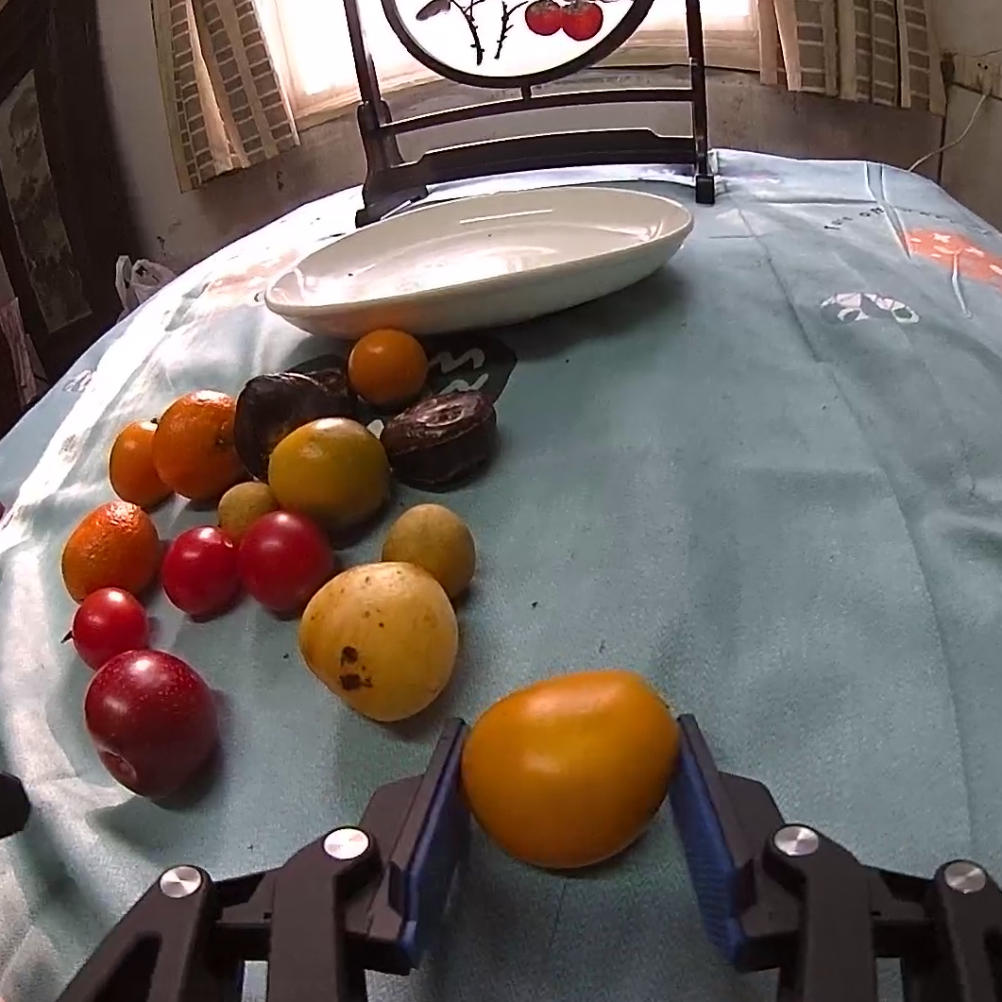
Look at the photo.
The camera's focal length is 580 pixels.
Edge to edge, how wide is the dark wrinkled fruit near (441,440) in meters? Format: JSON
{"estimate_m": 0.039}
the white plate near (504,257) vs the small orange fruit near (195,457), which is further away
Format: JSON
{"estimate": "white plate"}
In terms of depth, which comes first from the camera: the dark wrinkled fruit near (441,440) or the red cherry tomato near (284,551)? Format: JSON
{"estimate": "red cherry tomato"}
